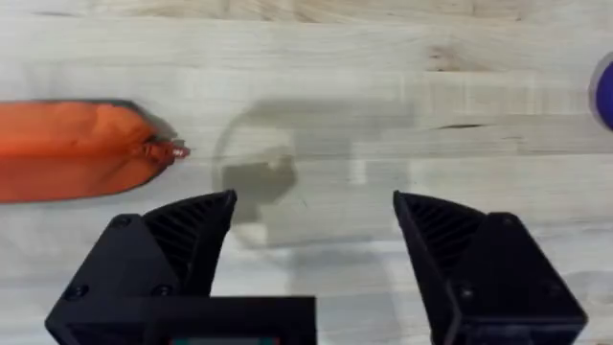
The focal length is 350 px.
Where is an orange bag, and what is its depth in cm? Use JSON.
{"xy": [83, 149], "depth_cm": 27.7}
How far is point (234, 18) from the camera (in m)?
0.33
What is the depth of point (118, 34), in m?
0.32
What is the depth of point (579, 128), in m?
0.40
